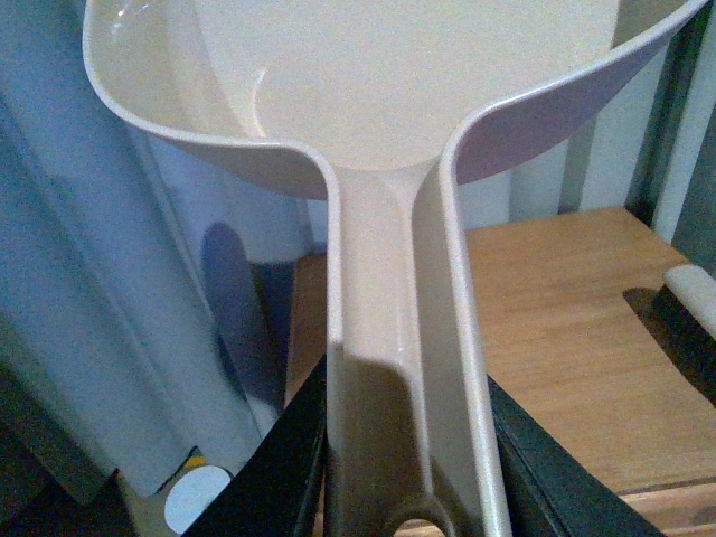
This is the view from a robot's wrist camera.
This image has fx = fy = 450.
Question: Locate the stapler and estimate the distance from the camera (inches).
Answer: I can't spot any stapler.

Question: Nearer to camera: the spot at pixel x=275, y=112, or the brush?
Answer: Of the spot at pixel x=275, y=112 and the brush, the one in front from the camera's view is the spot at pixel x=275, y=112.

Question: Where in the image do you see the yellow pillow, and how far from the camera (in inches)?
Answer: No yellow pillow in view, so I can't say.

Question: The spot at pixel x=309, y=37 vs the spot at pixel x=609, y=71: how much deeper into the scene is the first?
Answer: Relative to the spot at pixel x=609, y=71, the spot at pixel x=309, y=37 is further back by 4.4 inches.

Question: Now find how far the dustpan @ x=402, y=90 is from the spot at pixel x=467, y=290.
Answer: The distance from the spot at pixel x=467, y=290 to the dustpan @ x=402, y=90 is 5.3 inches.

